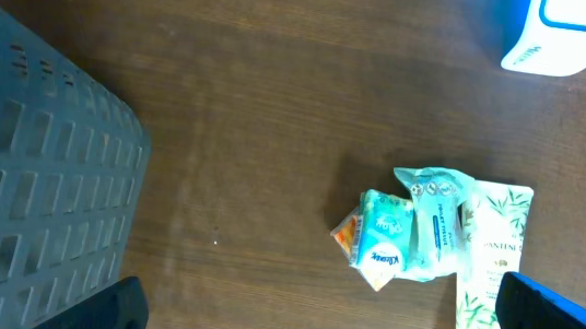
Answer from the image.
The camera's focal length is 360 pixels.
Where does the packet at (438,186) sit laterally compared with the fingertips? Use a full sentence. In the left-right direction, the packet at (438,186) is displaced from the claw by 0.115m right.
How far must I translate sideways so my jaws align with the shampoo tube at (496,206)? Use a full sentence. The left-right offset of the shampoo tube at (496,206) with respect to the end effector is 0.182m right.
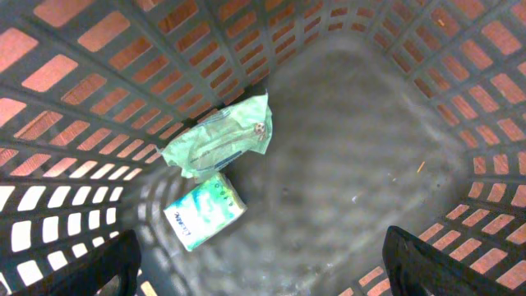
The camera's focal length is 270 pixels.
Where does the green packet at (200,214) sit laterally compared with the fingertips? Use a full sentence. In the left-right direction, the green packet at (200,214) is displaced from the claw by 0.065m left.
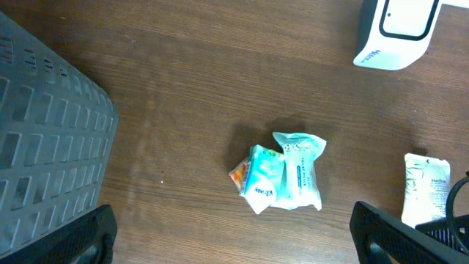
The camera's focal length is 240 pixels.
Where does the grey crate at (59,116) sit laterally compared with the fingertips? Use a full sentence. In the left-right direction, the grey crate at (59,116) is displaced from the claw by 0.170m left.
